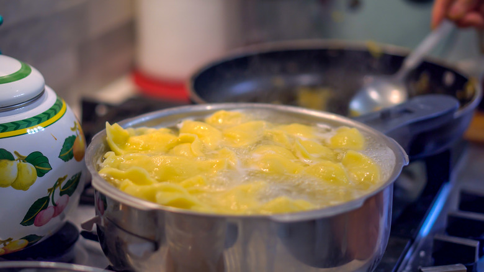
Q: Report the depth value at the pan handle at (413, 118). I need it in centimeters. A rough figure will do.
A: 52 cm
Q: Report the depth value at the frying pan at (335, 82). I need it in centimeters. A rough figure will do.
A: 78 cm
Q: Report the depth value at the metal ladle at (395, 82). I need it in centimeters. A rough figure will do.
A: 73 cm
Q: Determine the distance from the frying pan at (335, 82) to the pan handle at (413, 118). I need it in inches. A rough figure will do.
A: 10 in
